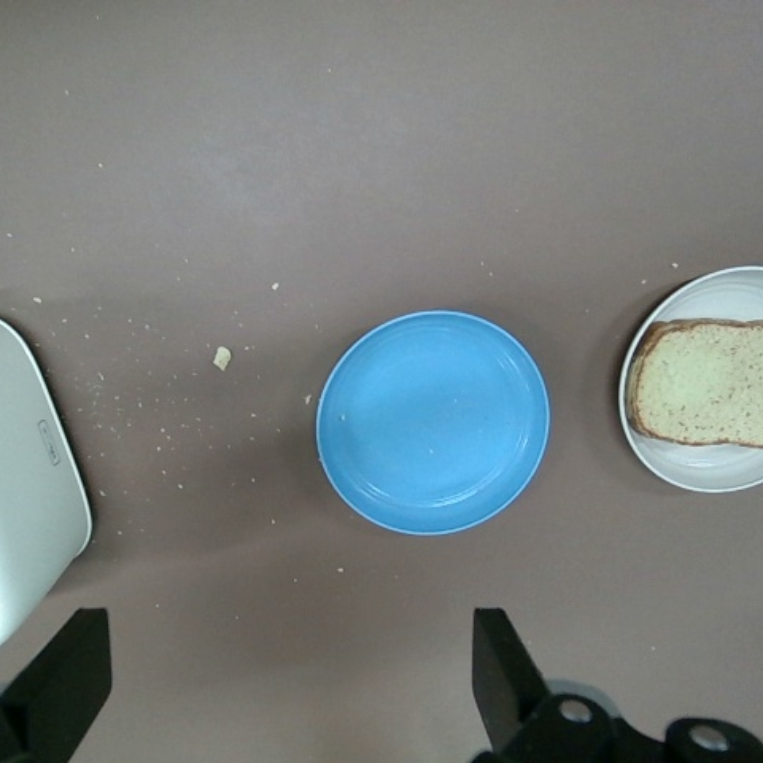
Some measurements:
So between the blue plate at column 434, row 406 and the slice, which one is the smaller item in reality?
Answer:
The slice
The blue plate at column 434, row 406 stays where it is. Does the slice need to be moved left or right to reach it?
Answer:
Left
